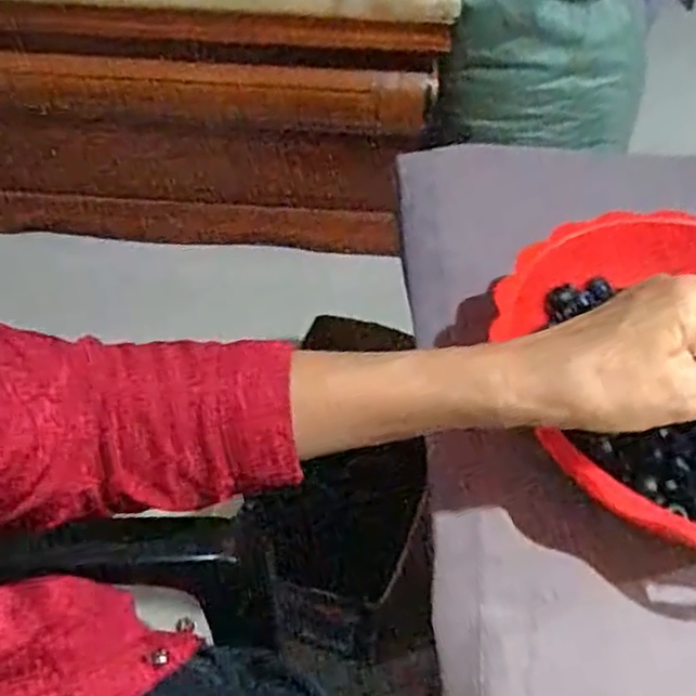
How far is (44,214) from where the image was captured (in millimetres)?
1422

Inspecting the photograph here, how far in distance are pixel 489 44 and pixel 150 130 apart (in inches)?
21.70

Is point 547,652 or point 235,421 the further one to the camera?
point 547,652

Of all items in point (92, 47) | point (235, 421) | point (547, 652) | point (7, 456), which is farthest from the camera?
point (92, 47)

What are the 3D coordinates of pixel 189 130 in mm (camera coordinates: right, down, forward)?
(-260, -356, 1255)

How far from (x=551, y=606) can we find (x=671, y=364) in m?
0.162

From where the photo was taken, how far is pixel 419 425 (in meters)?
0.341

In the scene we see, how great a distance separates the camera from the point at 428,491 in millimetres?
466

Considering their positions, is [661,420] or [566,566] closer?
[661,420]

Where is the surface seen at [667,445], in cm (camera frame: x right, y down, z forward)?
(16.7, 5.1, 40.9)

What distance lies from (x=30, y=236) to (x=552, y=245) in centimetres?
122.4

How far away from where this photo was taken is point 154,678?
0.399 meters

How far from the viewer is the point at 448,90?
1201 mm

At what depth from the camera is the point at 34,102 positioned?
4.024 ft

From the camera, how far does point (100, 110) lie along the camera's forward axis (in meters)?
1.231

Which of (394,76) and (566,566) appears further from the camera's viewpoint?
(394,76)

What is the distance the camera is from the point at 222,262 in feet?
4.769

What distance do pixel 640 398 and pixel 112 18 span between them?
1010mm

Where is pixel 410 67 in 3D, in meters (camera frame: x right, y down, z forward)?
(0.092, -0.419, 1.157)

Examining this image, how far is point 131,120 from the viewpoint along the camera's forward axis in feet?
4.076

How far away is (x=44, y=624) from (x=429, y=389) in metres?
0.226

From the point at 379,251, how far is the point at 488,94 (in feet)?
1.156

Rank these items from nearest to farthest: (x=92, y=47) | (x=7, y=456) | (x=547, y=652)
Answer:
(x=7, y=456), (x=547, y=652), (x=92, y=47)
